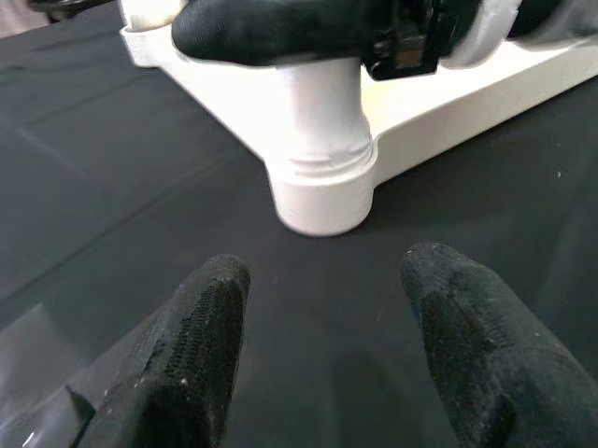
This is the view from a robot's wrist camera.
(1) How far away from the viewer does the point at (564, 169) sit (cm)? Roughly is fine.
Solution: 22 cm
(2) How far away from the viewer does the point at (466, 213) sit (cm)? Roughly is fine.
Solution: 20 cm
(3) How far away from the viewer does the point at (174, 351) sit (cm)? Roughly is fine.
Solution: 6 cm
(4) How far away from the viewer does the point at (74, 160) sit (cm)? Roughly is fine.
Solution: 27 cm
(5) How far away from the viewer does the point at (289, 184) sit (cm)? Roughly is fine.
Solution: 18 cm
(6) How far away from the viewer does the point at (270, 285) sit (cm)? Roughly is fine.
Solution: 18 cm
